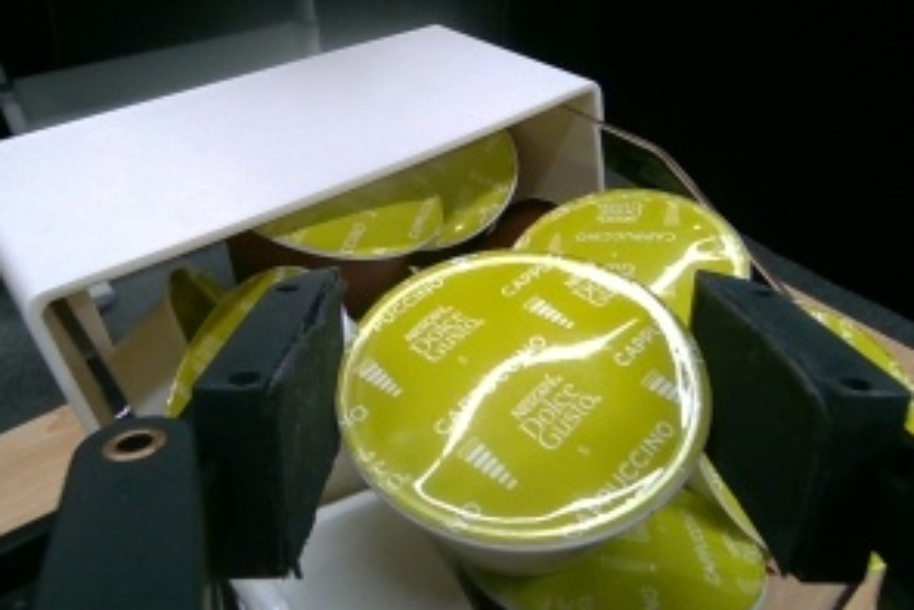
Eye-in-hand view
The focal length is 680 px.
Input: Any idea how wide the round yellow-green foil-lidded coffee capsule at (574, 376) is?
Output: 4.5 cm
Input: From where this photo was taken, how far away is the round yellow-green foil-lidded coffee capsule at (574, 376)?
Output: 8.6 cm
